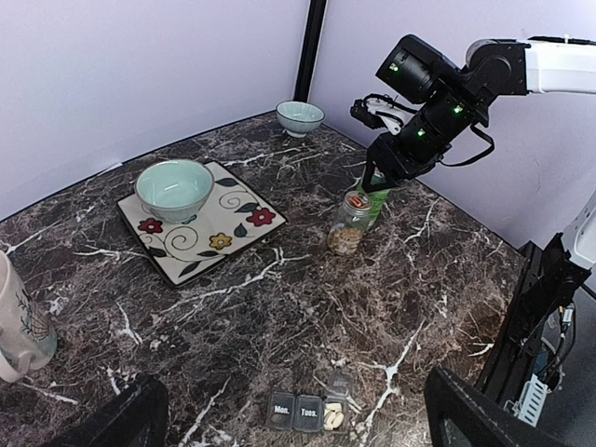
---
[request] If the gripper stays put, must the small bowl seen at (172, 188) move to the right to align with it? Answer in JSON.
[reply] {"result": true}
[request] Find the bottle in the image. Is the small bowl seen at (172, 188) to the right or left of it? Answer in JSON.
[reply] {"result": "left"}
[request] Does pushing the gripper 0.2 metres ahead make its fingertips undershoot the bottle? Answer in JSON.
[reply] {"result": true}
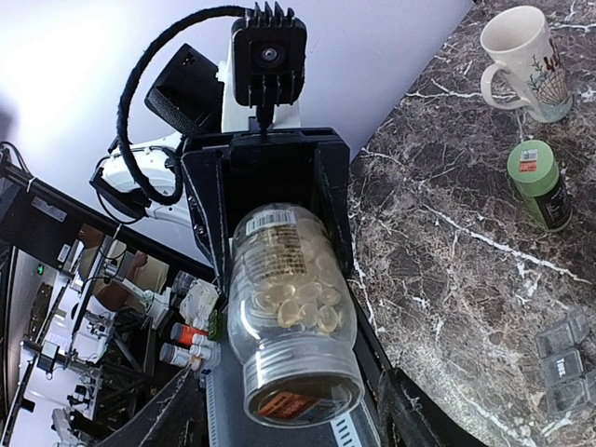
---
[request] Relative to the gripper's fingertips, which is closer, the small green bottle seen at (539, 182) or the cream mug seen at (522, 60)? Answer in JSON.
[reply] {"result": "small green bottle"}
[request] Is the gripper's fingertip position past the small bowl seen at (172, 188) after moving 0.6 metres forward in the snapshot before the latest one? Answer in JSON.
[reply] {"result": true}
